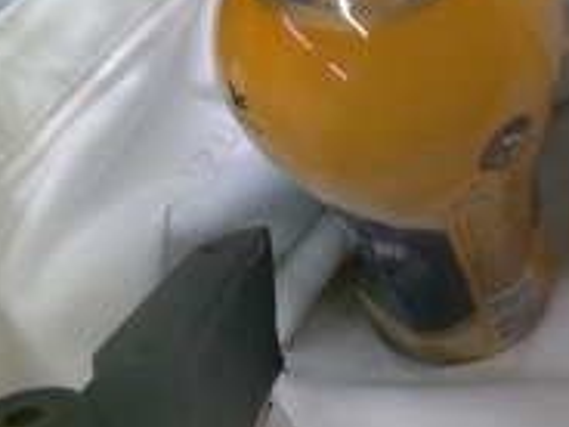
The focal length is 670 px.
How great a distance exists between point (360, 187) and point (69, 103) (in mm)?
122

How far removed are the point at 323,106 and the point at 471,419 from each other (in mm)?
69

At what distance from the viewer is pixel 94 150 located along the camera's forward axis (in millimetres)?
205

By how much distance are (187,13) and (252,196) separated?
0.081 meters

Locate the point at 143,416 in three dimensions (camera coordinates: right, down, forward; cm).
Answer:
(-1.4, 2.0, 7.2)

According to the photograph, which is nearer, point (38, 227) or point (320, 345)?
point (38, 227)

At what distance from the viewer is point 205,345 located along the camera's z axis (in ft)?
0.253

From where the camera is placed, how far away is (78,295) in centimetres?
17.3

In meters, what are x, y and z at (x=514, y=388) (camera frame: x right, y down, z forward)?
(0.049, 0.037, 0.136)

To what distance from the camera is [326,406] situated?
13.7 centimetres

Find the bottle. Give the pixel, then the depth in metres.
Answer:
(397, 119), 0.098 metres

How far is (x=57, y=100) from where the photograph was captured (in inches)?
8.02

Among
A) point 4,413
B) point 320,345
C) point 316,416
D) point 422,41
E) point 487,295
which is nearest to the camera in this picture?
point 4,413

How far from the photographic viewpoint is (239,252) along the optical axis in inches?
3.80

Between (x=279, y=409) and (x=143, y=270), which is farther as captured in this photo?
(x=143, y=270)

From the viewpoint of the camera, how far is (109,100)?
20.9 cm

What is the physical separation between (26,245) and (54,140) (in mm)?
34

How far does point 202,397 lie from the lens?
7.5 cm
